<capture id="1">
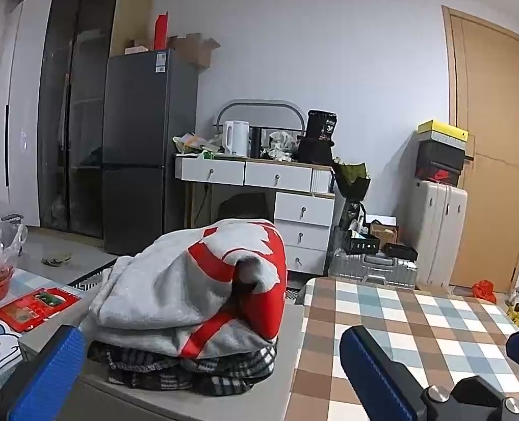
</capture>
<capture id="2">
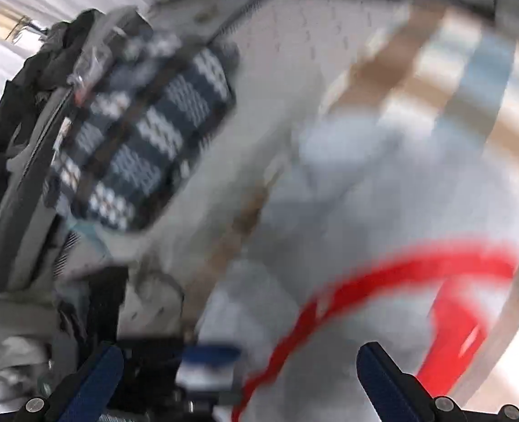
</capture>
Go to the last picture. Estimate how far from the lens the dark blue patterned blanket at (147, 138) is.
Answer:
0.27 m
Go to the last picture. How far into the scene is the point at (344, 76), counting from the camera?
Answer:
0.31 m
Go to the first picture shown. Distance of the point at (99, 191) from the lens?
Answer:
1.86 m
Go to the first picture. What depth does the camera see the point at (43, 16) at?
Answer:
1.70 m
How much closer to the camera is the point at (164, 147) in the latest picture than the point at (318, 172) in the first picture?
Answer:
1.30 m
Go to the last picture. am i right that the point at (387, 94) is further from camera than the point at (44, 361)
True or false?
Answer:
false
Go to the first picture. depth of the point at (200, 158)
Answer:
1.65 m
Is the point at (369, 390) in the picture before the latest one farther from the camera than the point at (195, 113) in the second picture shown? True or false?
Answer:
false
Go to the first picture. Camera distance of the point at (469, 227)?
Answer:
1.79 m
